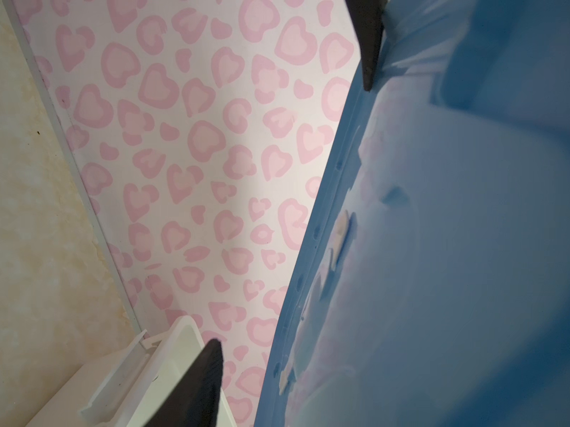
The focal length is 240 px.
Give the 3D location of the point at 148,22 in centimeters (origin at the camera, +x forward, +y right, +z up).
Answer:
(41.9, -24.3, 31.7)

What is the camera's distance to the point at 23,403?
0.911 ft

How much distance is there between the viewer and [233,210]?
1.569 feet

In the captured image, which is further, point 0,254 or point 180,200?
point 180,200

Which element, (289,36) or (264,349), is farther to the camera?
(264,349)

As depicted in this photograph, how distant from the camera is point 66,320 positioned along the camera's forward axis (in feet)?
1.151

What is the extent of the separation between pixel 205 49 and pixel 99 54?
0.194 meters

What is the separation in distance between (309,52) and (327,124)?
12.3 centimetres

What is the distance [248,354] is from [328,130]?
476mm

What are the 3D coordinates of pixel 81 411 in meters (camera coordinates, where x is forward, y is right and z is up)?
(0.199, -0.174, -0.158)

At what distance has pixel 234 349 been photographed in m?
0.526

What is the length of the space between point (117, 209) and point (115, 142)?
0.123 metres

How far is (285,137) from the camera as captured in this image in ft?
1.501

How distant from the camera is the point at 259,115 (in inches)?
17.71

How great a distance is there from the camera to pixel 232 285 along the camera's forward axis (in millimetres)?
503

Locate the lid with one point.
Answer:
[457,258]

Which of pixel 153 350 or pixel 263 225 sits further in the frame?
pixel 263 225

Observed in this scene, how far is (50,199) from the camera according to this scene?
37.2 centimetres
